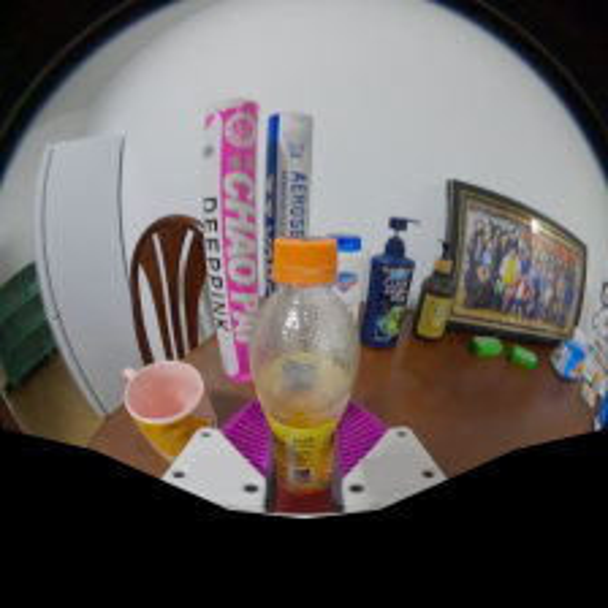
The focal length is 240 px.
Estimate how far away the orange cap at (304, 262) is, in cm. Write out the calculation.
Real span ≈ 1.6 cm
Edges: (304, 240), (304, 283)
Apparent span = 283 − 240 = 43 px
Distance from the camera = focal length × real span / apparent span = 240 × 1.6 / 43 = 8.9 cm
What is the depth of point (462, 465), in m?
0.189
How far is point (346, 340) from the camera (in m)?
0.090
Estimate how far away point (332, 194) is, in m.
0.561
